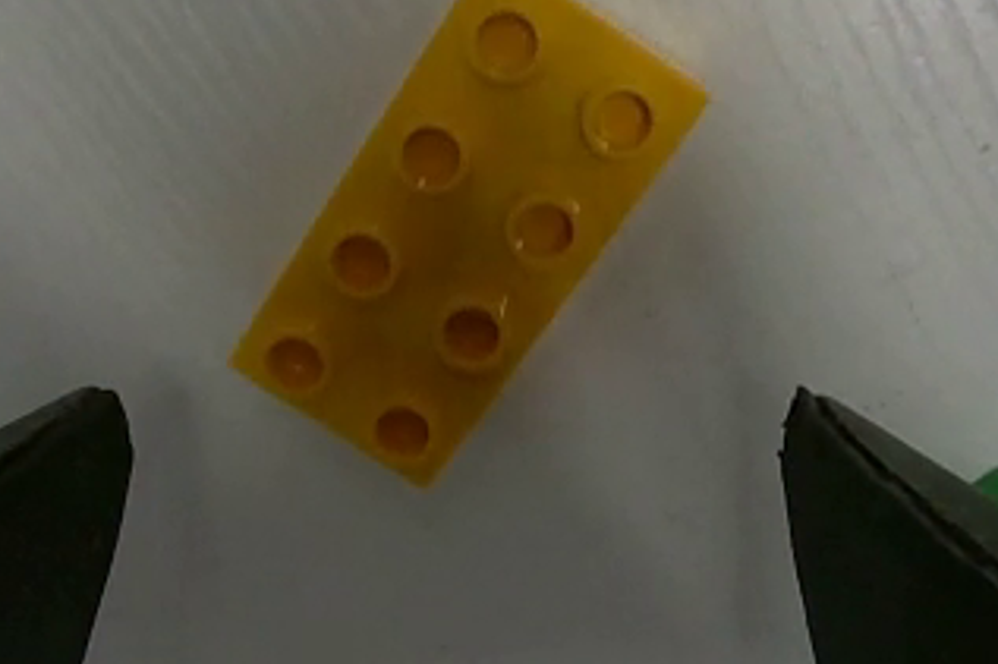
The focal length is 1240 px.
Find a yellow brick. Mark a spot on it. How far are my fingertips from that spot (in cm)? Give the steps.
Where the fingertips would meet: at (452, 423), depth ≈ 14.9 cm
Yellow brick: at (536, 124), depth ≈ 14.8 cm
Ahead = object depth − fingertip depth = 14.8 − 14.9 = -0.1 cm
Right of the fingertips ≈ 1.0 cm
Down from the fingertips ≈ -3.6 cm
Total distance = √(ahead² + right² + down²) = √((-0.1)² + 1.0² + (-3.6)²) = 3.7 cm
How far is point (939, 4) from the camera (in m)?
0.158
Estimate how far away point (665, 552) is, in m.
0.185
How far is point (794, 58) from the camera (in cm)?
16.1
